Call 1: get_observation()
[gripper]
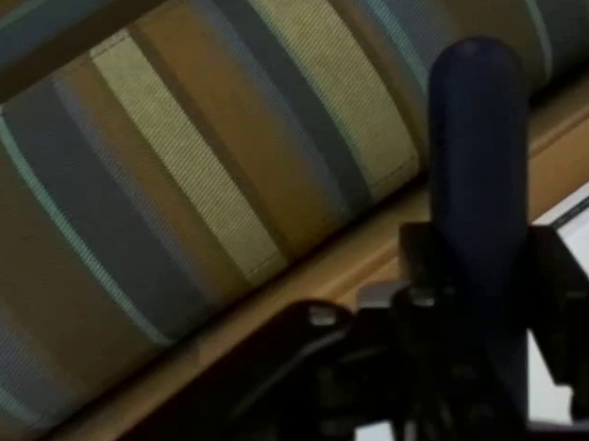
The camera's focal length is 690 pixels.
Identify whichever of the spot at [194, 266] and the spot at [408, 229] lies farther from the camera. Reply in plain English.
The more distant is the spot at [194, 266].
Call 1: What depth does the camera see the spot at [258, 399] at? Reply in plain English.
Estimated at 10 centimetres.
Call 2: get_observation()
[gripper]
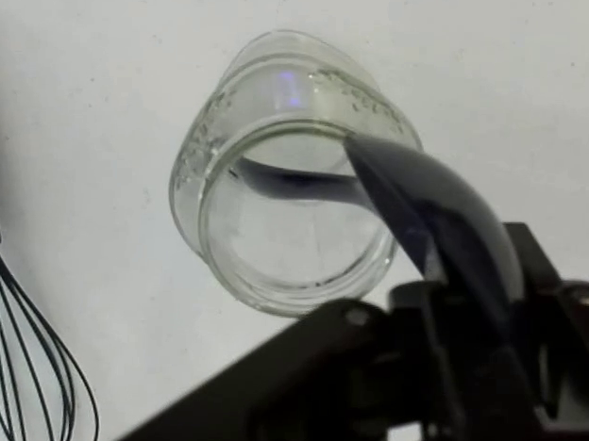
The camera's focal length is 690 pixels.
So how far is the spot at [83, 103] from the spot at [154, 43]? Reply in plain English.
It comes to 5 centimetres.
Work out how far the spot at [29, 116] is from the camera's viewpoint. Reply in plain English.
Around 37 centimetres.
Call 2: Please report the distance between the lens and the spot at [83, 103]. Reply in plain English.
36 centimetres or so.
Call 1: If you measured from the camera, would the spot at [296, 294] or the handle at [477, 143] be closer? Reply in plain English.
The handle at [477, 143] is the nearer one.
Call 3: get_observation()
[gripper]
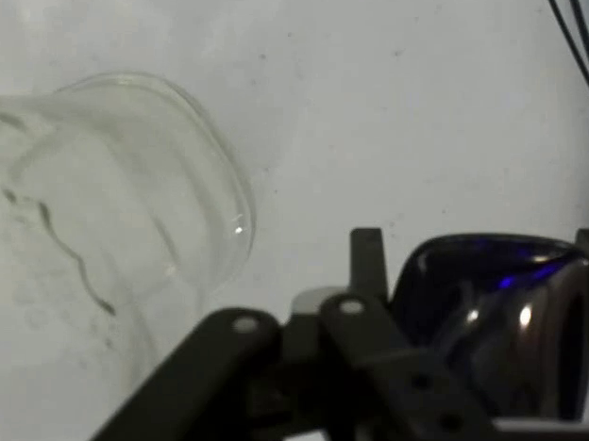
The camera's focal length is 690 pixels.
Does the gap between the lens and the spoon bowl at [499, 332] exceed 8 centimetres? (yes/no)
yes
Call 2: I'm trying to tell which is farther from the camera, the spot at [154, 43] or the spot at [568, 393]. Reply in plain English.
That's the spot at [154, 43].
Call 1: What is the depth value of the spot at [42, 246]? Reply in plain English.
27 centimetres.
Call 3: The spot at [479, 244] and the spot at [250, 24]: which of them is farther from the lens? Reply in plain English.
The farther one is the spot at [250, 24].
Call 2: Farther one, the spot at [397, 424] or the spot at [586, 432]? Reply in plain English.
The spot at [397, 424], it's more distant.
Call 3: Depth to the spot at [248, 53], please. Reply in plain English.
Roughly 24 centimetres from the viewpoint.
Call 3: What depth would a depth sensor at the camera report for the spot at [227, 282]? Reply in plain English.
26 centimetres or so.
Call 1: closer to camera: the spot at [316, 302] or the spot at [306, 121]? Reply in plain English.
The spot at [316, 302] is the nearer one.
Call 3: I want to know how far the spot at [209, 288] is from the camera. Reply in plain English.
I'd estimate 25 centimetres.
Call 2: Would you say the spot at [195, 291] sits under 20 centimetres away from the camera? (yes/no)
no
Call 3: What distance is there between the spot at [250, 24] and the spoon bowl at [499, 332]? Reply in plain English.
roughly 14 centimetres
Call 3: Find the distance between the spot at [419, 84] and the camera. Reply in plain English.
I'd estimate 24 centimetres.
